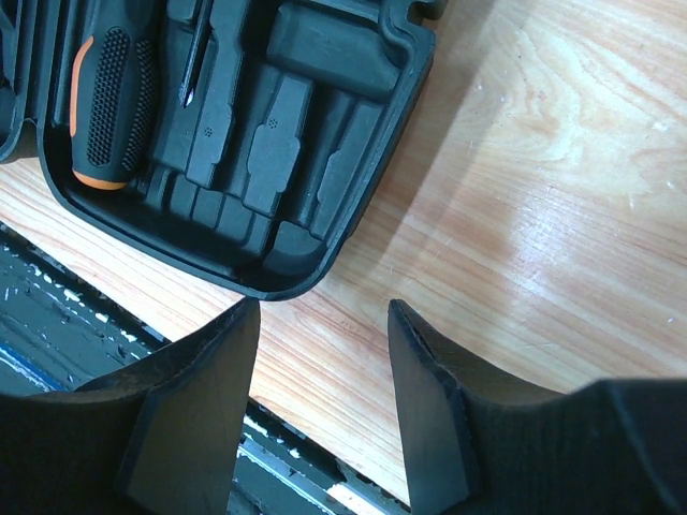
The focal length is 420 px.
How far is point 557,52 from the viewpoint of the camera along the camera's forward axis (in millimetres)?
143

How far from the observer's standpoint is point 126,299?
0.222 meters

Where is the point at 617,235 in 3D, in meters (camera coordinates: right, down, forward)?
(0.099, -0.007, 0.148)

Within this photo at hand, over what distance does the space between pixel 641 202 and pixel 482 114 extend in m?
0.063

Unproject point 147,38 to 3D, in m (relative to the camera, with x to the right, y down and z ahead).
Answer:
(-0.075, -0.085, 0.161)

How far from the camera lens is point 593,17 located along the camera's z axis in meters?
0.139

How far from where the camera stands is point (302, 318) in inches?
7.57

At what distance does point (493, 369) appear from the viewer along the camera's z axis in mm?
86

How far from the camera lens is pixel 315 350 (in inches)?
7.62

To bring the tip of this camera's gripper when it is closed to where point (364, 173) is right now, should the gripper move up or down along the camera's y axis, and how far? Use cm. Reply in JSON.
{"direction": "up", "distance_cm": 4.7}

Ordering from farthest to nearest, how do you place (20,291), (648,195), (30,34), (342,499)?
(20,291) > (342,499) > (30,34) > (648,195)

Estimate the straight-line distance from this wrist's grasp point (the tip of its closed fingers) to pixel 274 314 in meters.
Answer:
0.054

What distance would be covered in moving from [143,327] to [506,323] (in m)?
0.184

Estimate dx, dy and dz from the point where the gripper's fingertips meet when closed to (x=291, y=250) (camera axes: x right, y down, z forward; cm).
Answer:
(-1.4, -2.1, 2.8)

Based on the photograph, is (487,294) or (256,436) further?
(256,436)

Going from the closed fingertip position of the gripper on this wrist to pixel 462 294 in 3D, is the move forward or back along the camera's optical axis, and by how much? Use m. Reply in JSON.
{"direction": "forward", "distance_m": 0.019}

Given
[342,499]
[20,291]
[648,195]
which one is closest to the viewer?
[648,195]

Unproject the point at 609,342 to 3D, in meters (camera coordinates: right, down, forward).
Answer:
(0.101, 0.033, 0.156)

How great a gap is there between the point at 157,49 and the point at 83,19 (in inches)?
1.29

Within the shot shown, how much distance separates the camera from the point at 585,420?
0.123ft

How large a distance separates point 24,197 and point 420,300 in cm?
22.3

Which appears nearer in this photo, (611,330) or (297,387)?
(611,330)

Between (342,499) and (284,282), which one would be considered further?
(342,499)

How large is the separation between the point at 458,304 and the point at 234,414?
9.8 centimetres

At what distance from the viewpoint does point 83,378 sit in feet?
0.797

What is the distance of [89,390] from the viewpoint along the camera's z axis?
0.236ft

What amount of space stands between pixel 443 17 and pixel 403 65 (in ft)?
0.105
